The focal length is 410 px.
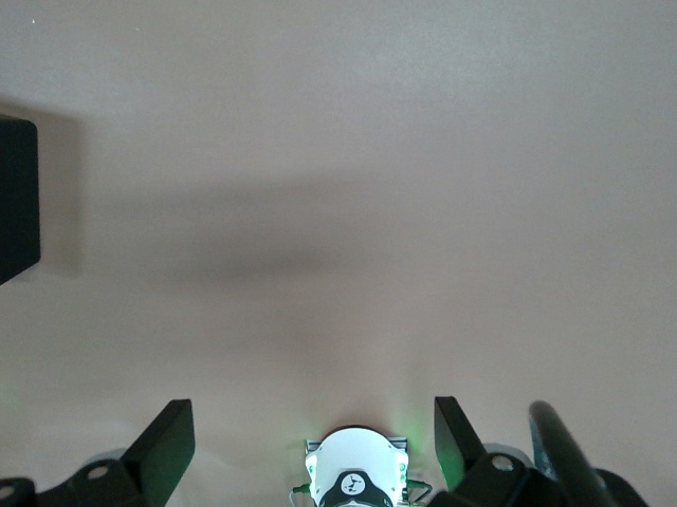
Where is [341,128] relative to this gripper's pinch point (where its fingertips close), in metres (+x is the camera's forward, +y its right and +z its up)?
(0.404, 0.011, 0.236)

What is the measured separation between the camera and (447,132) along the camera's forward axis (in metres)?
0.562

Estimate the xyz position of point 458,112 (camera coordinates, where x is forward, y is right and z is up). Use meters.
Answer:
(0.553, 0.159, 0.194)

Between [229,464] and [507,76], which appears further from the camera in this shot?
[229,464]

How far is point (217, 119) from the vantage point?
572 millimetres

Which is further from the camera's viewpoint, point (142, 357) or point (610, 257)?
point (142, 357)

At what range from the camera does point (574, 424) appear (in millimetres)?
709

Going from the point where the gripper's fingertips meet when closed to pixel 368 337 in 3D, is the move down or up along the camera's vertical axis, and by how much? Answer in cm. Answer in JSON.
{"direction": "down", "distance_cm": 7.6}

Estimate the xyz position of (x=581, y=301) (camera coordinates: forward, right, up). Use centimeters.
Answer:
(63.3, 37.4, -7.2)

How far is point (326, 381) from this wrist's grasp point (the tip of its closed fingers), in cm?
56.5

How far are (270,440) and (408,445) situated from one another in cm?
25.5

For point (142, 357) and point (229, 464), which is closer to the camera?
point (142, 357)

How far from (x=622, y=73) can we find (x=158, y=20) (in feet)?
2.006

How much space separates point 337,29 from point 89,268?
52.9cm

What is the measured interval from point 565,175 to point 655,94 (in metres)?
0.144

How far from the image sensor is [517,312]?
64.4cm

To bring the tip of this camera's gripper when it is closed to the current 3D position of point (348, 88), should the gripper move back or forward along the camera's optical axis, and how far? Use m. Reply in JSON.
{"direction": "forward", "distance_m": 0.386}

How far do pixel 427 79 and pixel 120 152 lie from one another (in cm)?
44.9

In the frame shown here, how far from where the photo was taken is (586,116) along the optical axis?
54.7cm

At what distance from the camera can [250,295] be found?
65.8 centimetres

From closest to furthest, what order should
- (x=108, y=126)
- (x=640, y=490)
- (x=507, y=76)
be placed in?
1. (x=507, y=76)
2. (x=108, y=126)
3. (x=640, y=490)

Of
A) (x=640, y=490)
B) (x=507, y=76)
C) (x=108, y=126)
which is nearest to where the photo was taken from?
(x=507, y=76)

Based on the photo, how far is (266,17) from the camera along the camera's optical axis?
526 millimetres

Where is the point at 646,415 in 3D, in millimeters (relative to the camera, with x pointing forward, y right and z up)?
(696, 524, -276)

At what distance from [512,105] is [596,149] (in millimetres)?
134

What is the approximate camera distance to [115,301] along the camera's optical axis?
675 mm

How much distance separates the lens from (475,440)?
0.383 ft
